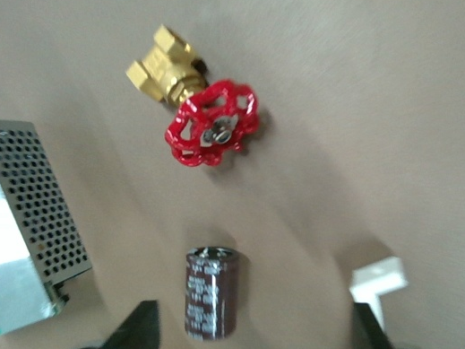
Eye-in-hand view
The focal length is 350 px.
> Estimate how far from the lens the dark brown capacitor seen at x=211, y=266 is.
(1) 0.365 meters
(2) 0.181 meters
(2)
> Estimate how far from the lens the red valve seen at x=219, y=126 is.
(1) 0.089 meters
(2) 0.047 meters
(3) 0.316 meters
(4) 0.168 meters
(4)
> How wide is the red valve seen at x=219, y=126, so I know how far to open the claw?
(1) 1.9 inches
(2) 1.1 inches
(1)
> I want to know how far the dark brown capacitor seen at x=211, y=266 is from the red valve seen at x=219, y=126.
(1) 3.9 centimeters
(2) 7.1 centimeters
(2)
